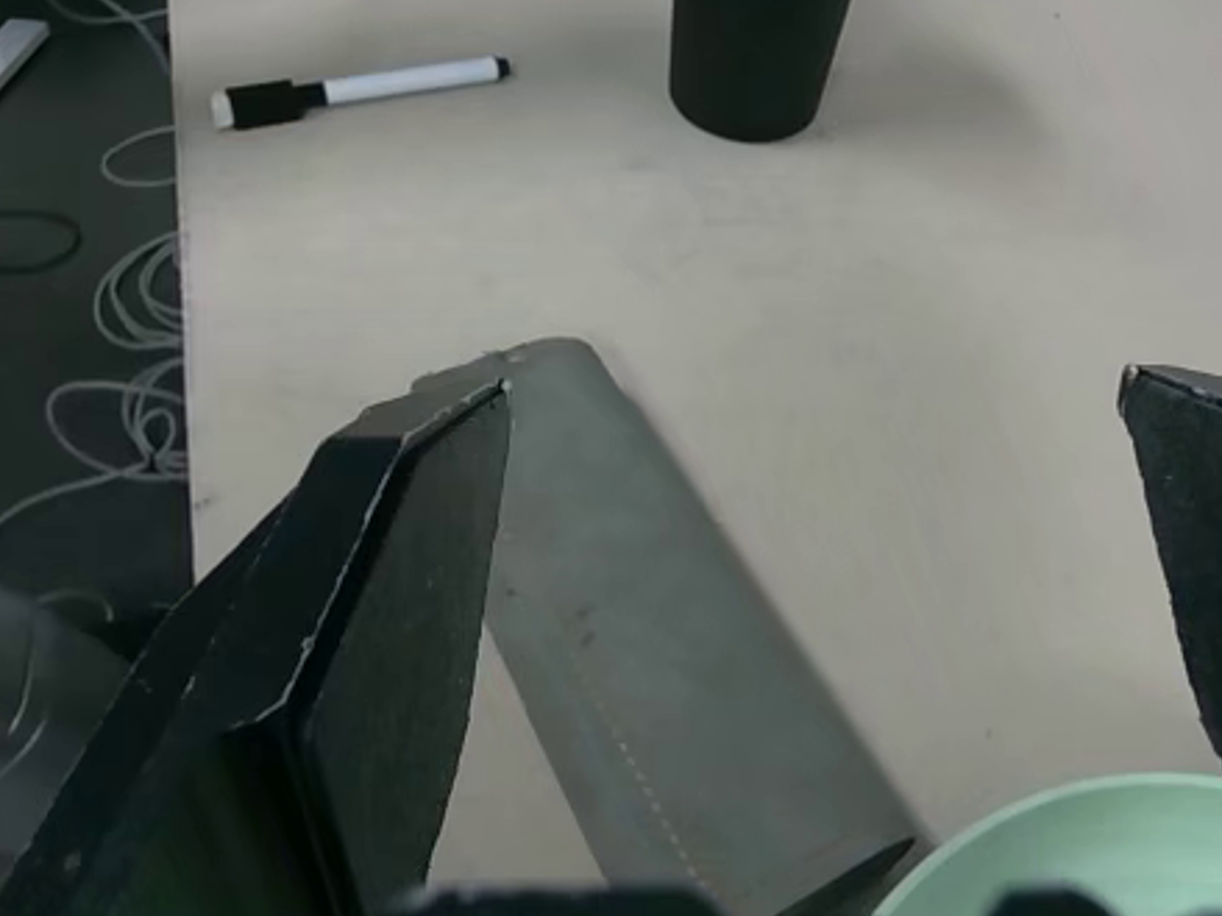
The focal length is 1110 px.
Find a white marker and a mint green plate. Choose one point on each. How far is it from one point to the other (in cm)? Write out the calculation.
White marker: pixel (249, 104), depth ≈ 39.4 cm
Mint green plate: pixel (1164, 847), depth ≈ 22.5 cm
Gap in the image plane ≈ 31.6 cm
Depth gap = 39.4 - 22.5 = 16.9 cm
Straight-line distance = √(gap in the image plane² + depth gap²) = √(31.6² + 16.9²) = 35.8 cm
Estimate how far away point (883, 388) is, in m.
0.337
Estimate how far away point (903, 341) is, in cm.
35.3
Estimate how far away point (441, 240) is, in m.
0.362
